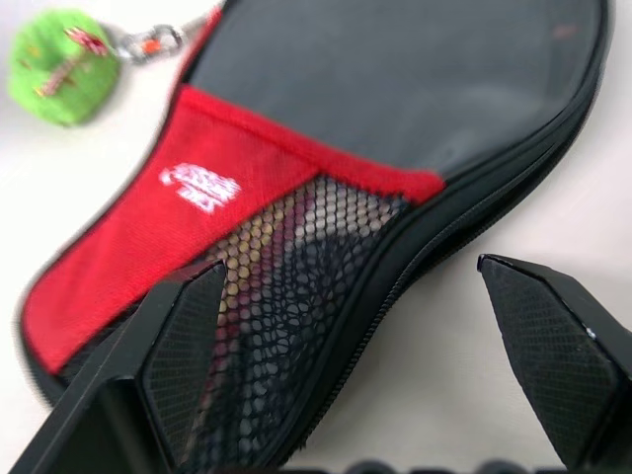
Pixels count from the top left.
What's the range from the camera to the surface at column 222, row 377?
The depth is 10.7 centimeters.
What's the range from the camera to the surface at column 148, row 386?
The depth is 6.0 centimeters.
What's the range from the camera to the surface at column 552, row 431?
The depth is 7.4 centimeters.
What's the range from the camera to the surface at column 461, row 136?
The depth is 13.1 centimeters.
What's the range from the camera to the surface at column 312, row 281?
The depth is 11.5 centimeters.
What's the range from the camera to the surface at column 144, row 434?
The depth is 6.1 centimeters.
